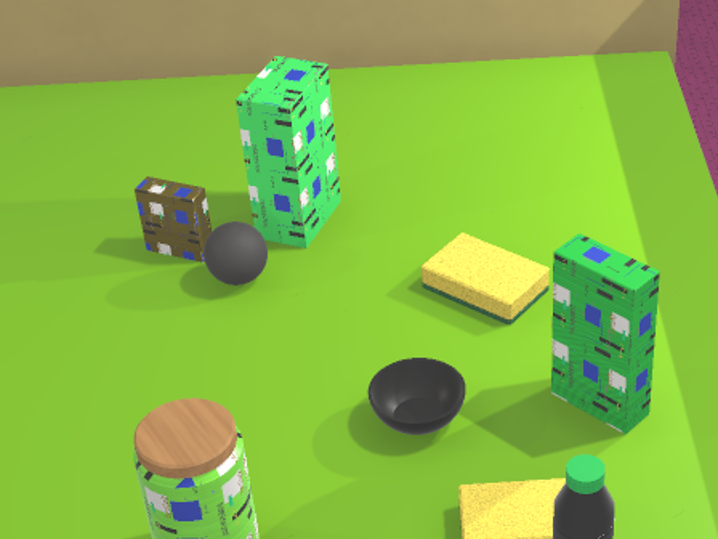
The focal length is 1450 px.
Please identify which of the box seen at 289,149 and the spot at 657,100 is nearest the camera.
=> The box seen at 289,149.
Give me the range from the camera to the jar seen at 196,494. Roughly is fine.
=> Approximately 4 ft.
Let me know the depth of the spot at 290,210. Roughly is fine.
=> Approximately 5 ft.
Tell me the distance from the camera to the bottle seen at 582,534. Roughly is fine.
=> Approximately 4 ft.
